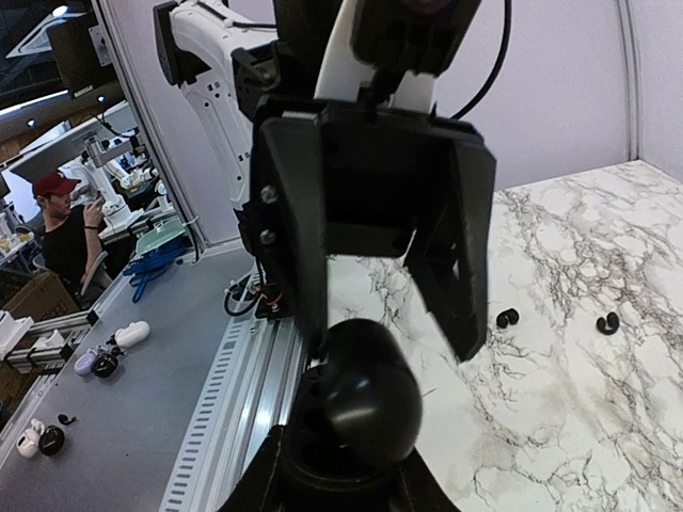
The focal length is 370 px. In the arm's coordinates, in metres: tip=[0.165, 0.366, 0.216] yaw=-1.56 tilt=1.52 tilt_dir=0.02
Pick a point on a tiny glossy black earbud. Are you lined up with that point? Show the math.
Tiny glossy black earbud: at (608, 325)
Going straight down, the gripper lands at: (336, 439)
Error right in the image: about 0.247 m
Error up in the image: about 0.173 m
Image right, in the arm's axes = (cos(yaw), sin(yaw)) = (cos(-1.56), sin(-1.56)) = (0.011, -1.000)
Image up, in the arm's axes = (-sin(yaw), cos(yaw)) = (1.000, 0.011)
Move = error right * image right + error up * image up = 0.247 * (0.011, -1.000) + 0.173 * (1.000, 0.011) = (0.176, -0.245) m
New position = tip + move = (0.165, 0.366) + (0.176, -0.245) = (0.341, 0.121) m
Length of the move = sqrt(0.176^2 + (-0.245)^2) = 0.302 m
Lined up (within 0.02 m)? 0.302 >= 0.02, so no
